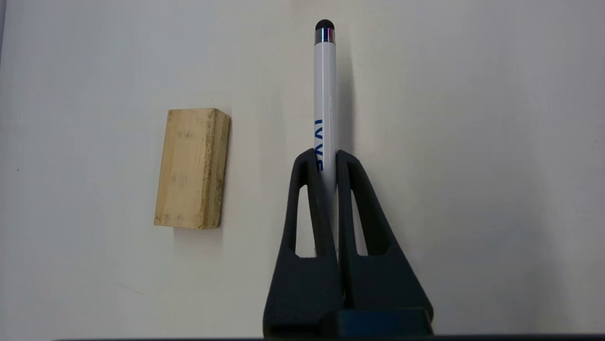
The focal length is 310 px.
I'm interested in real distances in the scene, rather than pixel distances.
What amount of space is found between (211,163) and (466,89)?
0.393 feet

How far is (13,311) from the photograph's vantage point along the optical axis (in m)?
0.197

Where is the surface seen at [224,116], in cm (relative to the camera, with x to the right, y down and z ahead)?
(-3.9, -2.7, 15.8)

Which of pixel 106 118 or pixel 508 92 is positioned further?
pixel 106 118

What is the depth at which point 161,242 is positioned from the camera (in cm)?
17.0

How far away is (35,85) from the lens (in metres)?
0.223

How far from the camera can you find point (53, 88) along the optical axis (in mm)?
217

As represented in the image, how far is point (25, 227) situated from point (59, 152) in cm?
5.4

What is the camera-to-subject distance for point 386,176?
0.138 metres

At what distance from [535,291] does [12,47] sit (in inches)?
14.16

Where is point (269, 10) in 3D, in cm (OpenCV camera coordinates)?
(-1.8, -8.7, 17.0)

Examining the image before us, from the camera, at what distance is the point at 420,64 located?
0.461 ft

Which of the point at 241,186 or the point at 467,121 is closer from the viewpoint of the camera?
the point at 467,121

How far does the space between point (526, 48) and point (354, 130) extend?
79 mm

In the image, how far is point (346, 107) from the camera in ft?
0.487

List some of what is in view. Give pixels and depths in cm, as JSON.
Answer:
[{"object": "small wooden block", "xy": [192, 167], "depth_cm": 14.9}, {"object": "pen", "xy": [325, 92], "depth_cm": 11.8}]

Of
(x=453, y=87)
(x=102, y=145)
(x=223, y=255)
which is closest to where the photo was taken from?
(x=453, y=87)

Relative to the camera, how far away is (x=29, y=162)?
0.699 ft
